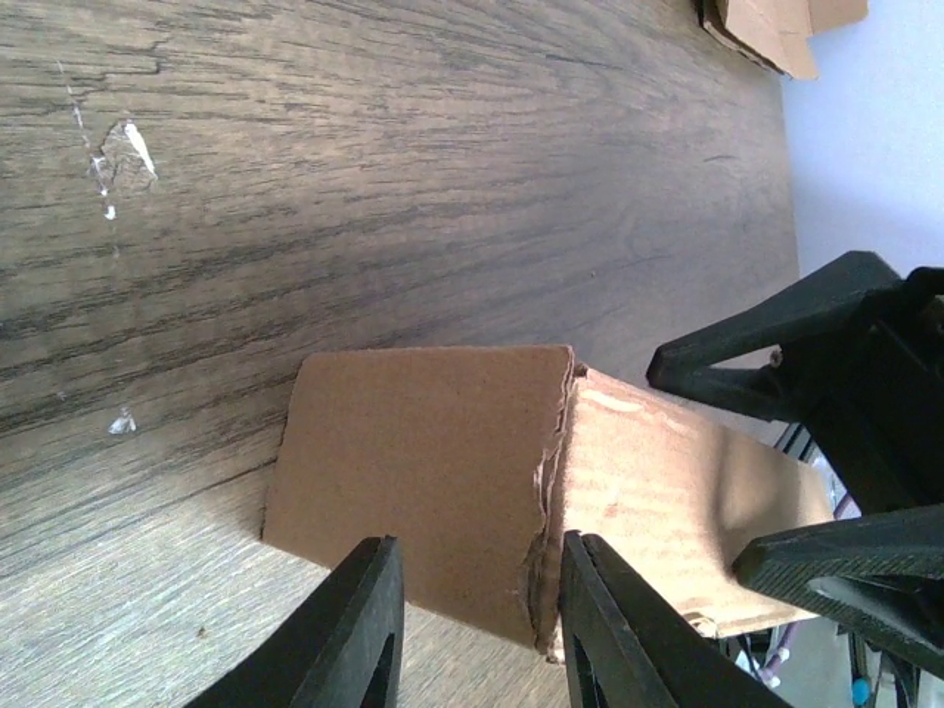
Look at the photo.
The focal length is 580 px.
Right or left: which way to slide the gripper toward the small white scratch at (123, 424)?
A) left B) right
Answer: A
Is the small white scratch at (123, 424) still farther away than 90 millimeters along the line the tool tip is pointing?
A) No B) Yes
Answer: A
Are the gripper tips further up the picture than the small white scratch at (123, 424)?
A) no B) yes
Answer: A
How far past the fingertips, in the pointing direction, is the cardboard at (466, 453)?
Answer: 0.021 meters
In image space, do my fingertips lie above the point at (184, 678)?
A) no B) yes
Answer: B
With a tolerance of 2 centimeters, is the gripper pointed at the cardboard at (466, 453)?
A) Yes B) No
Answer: A
